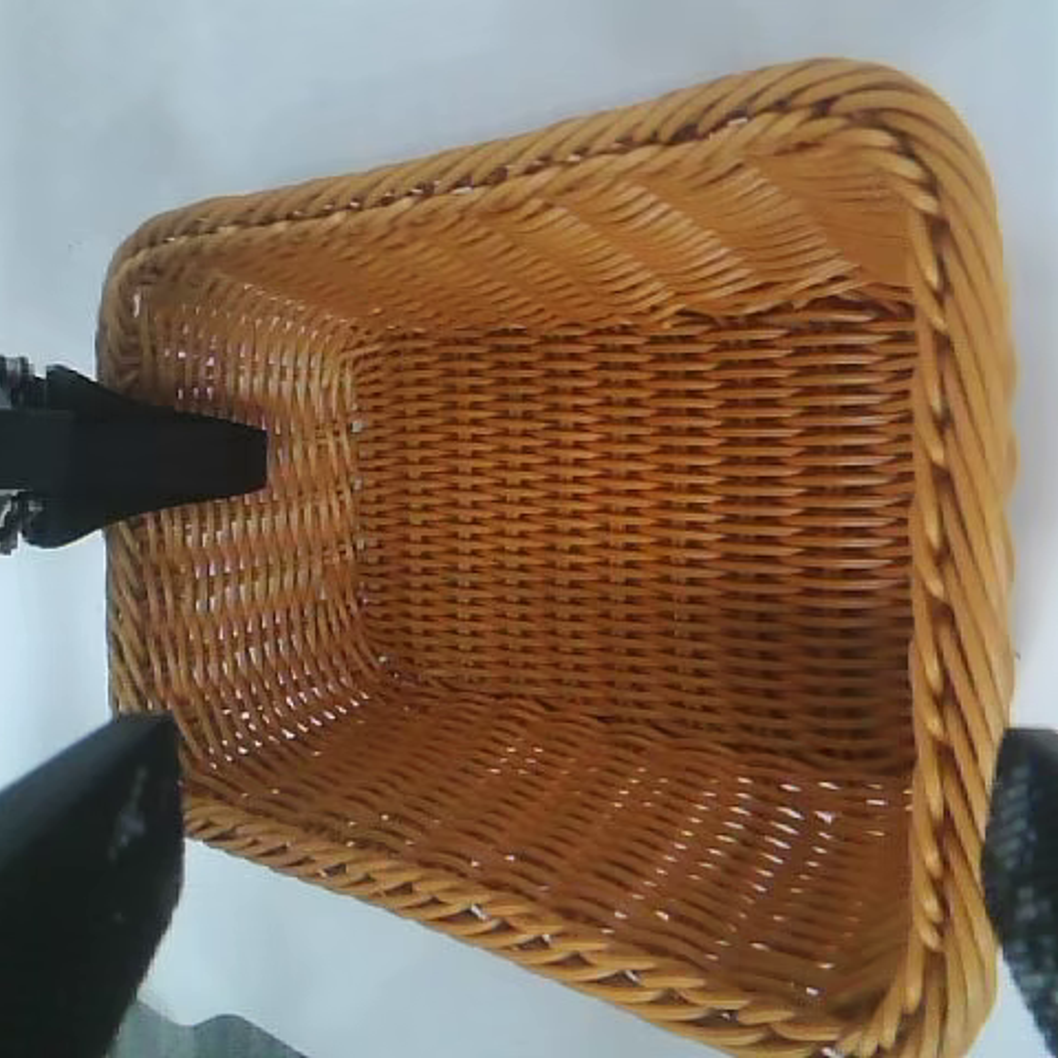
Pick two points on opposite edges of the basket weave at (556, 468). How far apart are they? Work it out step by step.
Physical span ≈ 18.9 cm
Endpoints: (556, 126), (556, 977)
Span in pixels = 977 − 126 = 851 px
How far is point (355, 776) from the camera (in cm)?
34.7
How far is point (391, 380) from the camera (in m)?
0.380
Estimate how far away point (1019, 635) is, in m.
0.281
